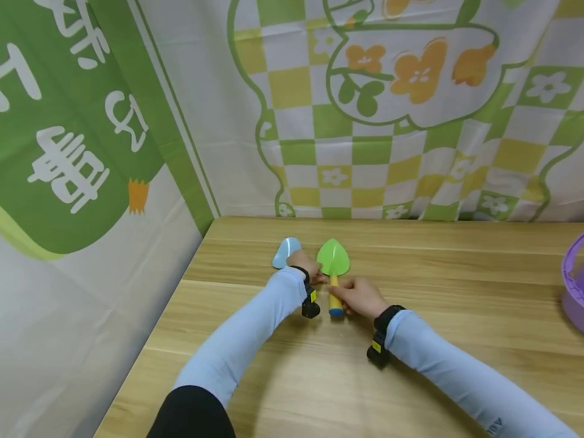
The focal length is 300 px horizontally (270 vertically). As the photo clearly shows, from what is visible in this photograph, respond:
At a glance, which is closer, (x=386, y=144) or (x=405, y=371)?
(x=405, y=371)

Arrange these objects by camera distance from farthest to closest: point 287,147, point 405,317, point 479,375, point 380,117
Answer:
point 287,147, point 380,117, point 405,317, point 479,375

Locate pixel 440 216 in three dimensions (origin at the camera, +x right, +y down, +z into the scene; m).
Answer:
(0.349, -0.008, 0.725)

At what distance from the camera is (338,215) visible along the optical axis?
2.527 feet

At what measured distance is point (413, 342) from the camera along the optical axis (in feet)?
1.383

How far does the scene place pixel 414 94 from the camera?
502 millimetres

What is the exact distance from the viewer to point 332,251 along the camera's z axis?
0.664 metres

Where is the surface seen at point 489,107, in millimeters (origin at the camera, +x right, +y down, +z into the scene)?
(336, -211, 527)

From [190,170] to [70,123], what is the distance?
0.300 meters

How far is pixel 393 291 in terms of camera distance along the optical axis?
609 millimetres

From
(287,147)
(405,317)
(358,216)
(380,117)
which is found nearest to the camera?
(405,317)

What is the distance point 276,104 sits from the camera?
0.595 meters

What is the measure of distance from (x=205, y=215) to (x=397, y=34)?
1.958 feet

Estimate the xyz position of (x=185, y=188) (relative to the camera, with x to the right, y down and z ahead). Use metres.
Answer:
(-0.260, -0.083, 0.712)

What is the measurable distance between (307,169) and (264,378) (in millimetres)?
454

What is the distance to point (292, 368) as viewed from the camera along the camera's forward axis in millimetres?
498

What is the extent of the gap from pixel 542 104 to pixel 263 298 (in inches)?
23.68

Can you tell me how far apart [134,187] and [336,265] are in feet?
1.461

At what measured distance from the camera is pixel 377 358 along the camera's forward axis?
48.4 centimetres

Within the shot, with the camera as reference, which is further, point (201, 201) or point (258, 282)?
point (201, 201)

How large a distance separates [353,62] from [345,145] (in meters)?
0.159

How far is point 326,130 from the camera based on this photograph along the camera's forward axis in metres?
0.580

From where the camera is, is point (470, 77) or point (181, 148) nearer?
point (470, 77)
